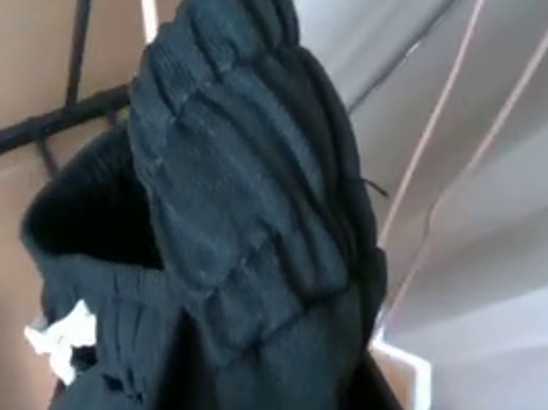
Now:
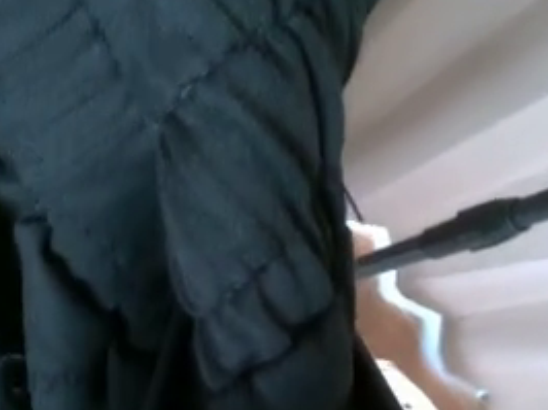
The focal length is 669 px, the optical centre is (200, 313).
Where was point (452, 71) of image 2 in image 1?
[486, 242]
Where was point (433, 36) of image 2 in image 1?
[469, 213]
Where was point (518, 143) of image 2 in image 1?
[540, 314]
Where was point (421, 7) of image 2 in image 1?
[458, 190]
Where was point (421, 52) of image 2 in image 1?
[459, 223]
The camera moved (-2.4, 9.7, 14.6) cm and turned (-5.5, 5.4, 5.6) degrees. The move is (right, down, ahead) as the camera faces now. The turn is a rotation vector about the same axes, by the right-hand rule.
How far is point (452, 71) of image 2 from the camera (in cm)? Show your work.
In image 1: (486, 242)
Lens distortion: small
Without the rotation = (486, 242) rotated by (5.5, -5.4, -5.6) degrees = (407, 156)
Parallax in y = 156 - 71 = 85 px
Pixels from centre = 156 - 313 = -157 px
Depth = (focal length * move down - pixels from centre * move ahead) / parallax = (669 * 9.7 - (-157) * 14.6) / 85 = (6489.3 - (-2292.2)) / 85 = 8781.5 / 85 = 103.3 cm
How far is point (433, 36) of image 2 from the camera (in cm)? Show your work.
In image 1: (469, 213)
Lens distortion: small
Without the rotation = (469, 213) rotated by (5.5, -5.4, -5.6) degrees = (389, 128)
Parallax in y = 128 - 36 = 92 px
Pixels from centre = 128 - 313 = -185 px
Depth = (focal length * move down - pixels from centre * move ahead) / parallax = (669 * 9.7 - (-185) * 14.6) / 92 = (6489.3 - (-2701)) / 92 = 9190.3 / 92 = 99.9 cm
